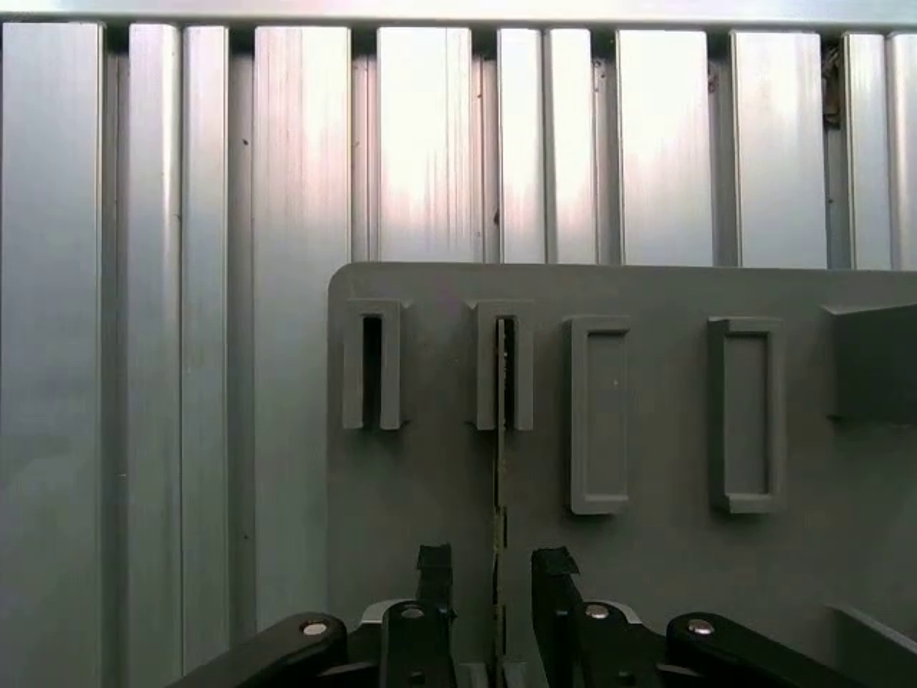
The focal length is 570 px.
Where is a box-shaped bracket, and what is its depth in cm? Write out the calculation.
Location: (747, 402)
Endpoints: (747, 318), (747, 513)
Size in pixels = 513 - 318 = 195 px
Real size ~ 5.8 cm
Depth = focal length * real size / size in pixels = 570 * 5.8 / 195 = 17.0 cm
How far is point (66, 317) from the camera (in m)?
0.178
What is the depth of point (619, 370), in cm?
17.0
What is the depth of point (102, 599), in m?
0.175
